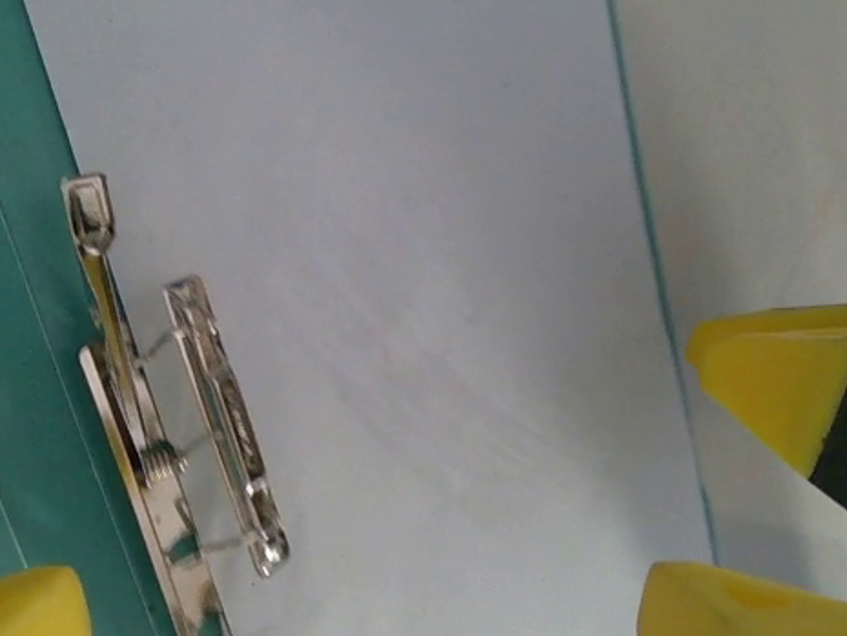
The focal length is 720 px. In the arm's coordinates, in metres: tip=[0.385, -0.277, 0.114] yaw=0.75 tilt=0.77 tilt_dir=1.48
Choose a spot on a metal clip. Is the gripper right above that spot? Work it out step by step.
Metal clip: pixel (175, 483)
Spot straight below the gripper: (144, 501)
Offset right in the picture ≈ 0.009 m
Offset up in the picture ≈ 0.002 m
Picture right, in the arm's axes = (cos(yaw), sin(yaw)) = (cos(0.75), sin(0.75)) = (0.732, 0.682)
Picture up, in the arm's axes = (-sin(yaw), cos(yaw)) = (-0.682, 0.732)
Move = offset right * picture right + offset up * picture up = 0.009 * (0.732, 0.682) + 0.002 * (-0.682, 0.732) = (0.005, 0.008) m
Goal = tip + move = (0.385, -0.277) + (0.005, 0.008) = (0.390, -0.269) m
Length of the move = sqrt(0.005^2 + 0.008^2) = 0.009 m
Lined up (within 0.02 m)? 0.009 < 0.02, so yes
